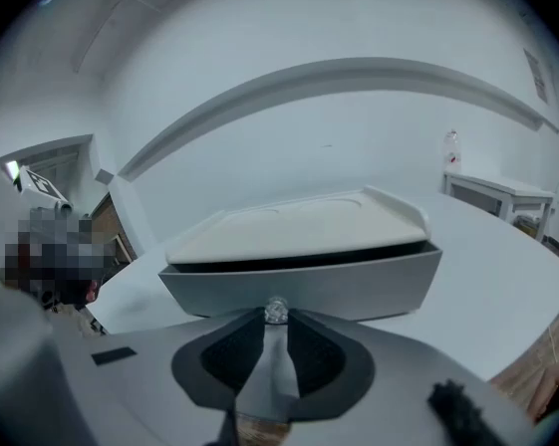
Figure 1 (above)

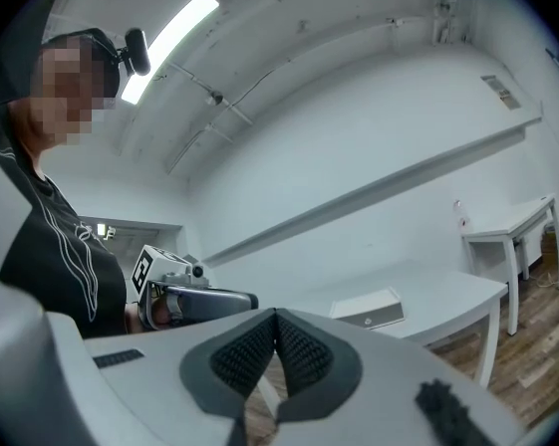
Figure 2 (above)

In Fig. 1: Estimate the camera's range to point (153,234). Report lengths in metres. 1.548 metres, roughly.
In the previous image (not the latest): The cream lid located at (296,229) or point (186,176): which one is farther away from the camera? Point (186,176) is the more distant one.
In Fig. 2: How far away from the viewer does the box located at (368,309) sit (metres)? 0.375 metres from the camera.
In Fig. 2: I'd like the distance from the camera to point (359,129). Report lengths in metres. 1.171 metres.
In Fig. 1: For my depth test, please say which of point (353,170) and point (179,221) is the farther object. Point (179,221) is more distant.
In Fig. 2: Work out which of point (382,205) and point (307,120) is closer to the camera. That would be point (382,205).
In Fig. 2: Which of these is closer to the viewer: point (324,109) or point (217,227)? Point (324,109) is closest.
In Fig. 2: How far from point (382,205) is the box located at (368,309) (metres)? Roughly 1.069 metres in a straight line.
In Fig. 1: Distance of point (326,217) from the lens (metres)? It's about 0.140 metres away.
